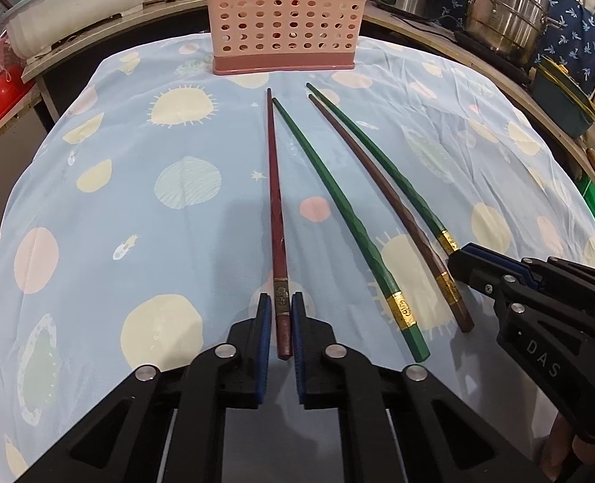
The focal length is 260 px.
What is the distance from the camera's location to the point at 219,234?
14.6cm

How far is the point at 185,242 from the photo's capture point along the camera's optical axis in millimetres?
141

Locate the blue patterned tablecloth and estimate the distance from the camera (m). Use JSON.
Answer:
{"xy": [131, 212], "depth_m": 0.145}

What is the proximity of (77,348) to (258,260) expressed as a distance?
118 millimetres

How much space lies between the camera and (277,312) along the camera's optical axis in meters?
0.124

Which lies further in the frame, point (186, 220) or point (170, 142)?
point (170, 142)

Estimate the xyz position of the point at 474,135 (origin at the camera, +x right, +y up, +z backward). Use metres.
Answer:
(0.204, 0.117, -0.233)

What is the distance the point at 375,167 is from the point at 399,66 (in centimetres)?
25.2

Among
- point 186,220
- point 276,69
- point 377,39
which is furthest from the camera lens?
point 377,39

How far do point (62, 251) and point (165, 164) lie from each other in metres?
0.099

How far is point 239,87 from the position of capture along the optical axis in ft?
0.757

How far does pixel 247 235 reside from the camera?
148 millimetres

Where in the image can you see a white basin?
(76, 3)

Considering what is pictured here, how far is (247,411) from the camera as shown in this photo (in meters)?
0.099

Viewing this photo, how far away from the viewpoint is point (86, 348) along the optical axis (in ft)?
0.323

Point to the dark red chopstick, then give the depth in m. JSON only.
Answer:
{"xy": [276, 212], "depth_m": 0.158}

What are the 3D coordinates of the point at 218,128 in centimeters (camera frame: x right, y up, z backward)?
(-6.4, 9.3, -19.5)

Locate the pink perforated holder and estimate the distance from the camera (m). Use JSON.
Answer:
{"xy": [285, 20], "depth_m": 0.213}

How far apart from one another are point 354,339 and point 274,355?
40 millimetres

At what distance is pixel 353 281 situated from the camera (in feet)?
0.459

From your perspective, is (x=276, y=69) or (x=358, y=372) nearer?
(x=358, y=372)
